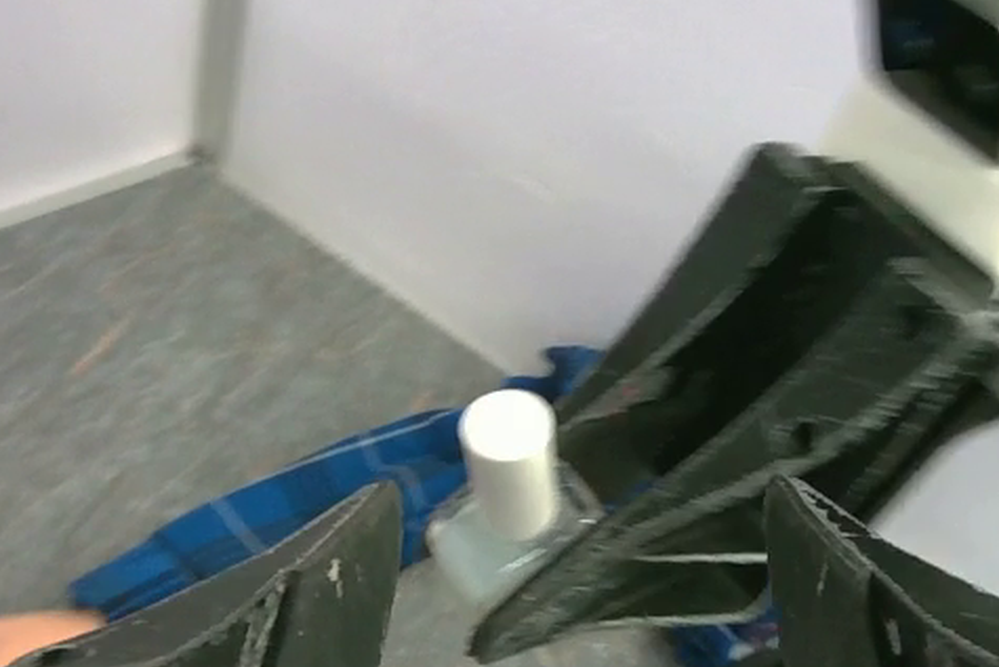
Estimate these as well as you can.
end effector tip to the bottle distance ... 1.4 centimetres
